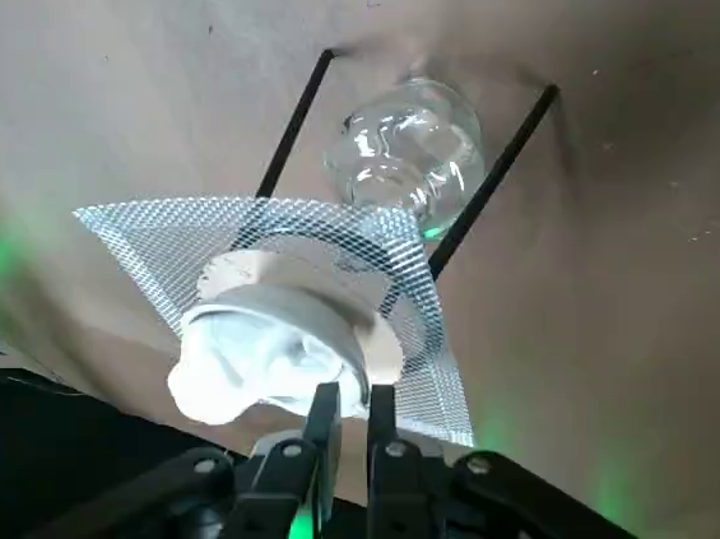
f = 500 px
Tell me the sideways distance I'd have to cover to line up with the modeling clay sample seen at (280, 348). In metres, please. A rough figure will do.
left: 0.02m
Gripper-frame vertical error to the modeling clay sample seen at (280, 348)? In metres, please. A rough figure will do.
up: 0.02m
How far left or right, up or down, and forward or back must the fingertips move to reach the crucible seen at (236, 354)? In metres, please. A rough figure will do.
left: 0.04m, up: 0.02m, back: 0.00m
